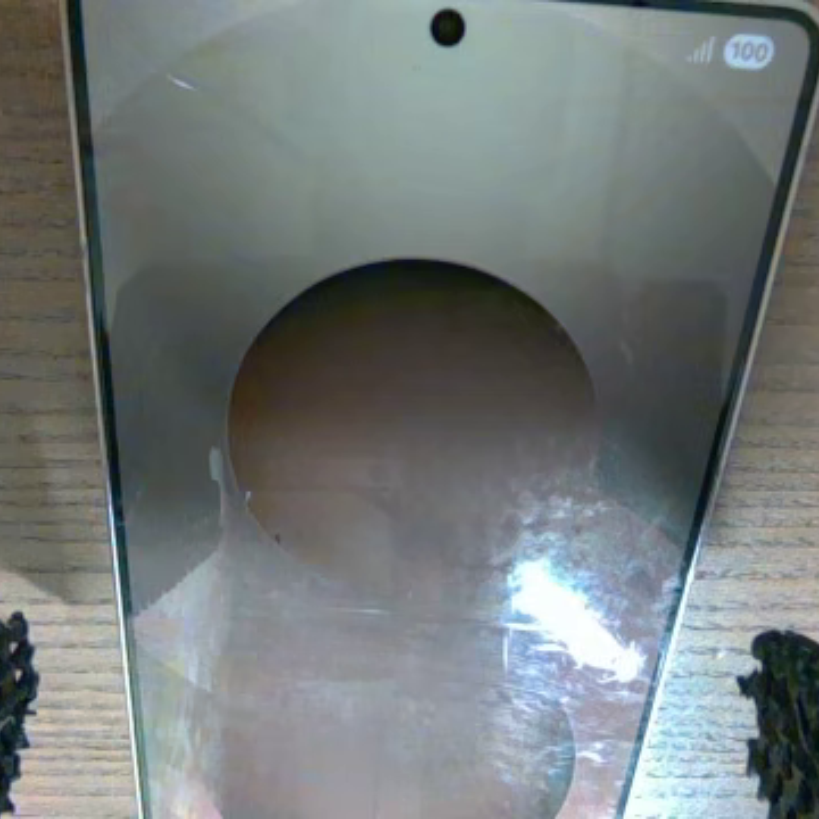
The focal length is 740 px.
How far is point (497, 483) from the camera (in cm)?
10.2
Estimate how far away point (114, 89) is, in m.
0.08
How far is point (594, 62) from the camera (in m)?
0.08
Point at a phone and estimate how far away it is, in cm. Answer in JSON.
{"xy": [435, 203], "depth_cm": 8.8}
